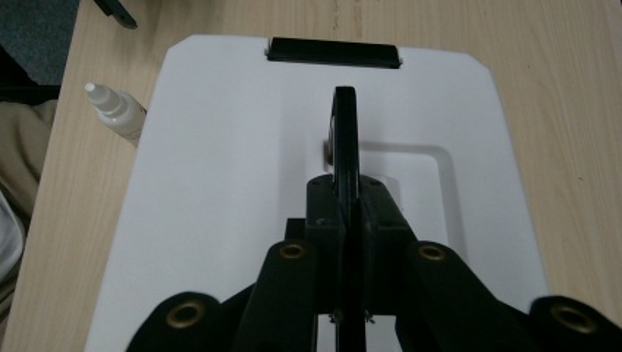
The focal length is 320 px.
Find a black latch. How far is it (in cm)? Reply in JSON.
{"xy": [335, 50], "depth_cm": 16.8}
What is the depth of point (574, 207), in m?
0.312
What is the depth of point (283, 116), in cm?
16.1
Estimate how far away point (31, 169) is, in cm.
36.2
